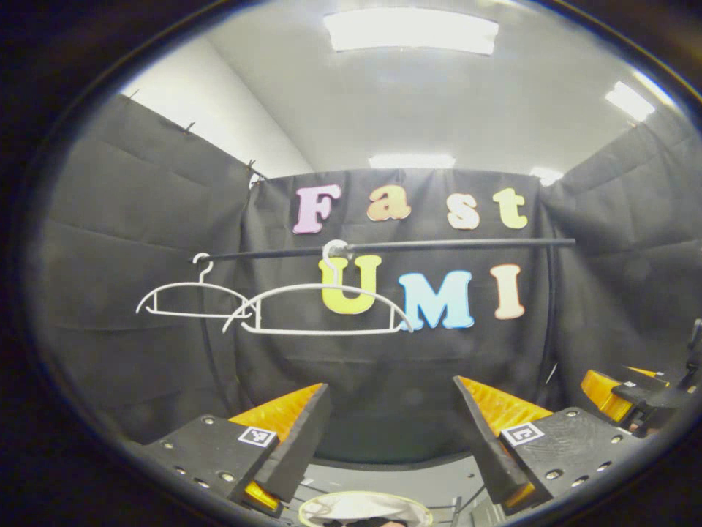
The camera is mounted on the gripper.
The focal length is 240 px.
> Say whether the spot at pixel [306, 216] is located less than 50 centimetres from the camera that shot this. (yes/no)
No.
> Estimate depth: the spot at pixel [510, 177]. Use a full sentence.
The scene depth at the spot at pixel [510, 177] is 104.9 centimetres.
> Give the 3D distance separating the spot at pixel [290, 207] and the spot at pixel [497, 373]. Use a full sentence.
As the crow flies, the spot at pixel [290, 207] to the spot at pixel [497, 373] is 159.7 centimetres.
> Depth comparison between the spot at pixel [497, 373] and the spot at pixel [290, 207]: which is farther? Use a full sentence.
Comparing how far the spot at pixel [497, 373] and the spot at pixel [290, 207] are from the camera, the farther is the spot at pixel [290, 207].
> Looking at this photo, would you say the spot at pixel [473, 372] is nearer to the camera than the spot at pixel [326, 227]? (yes/no)
Yes.
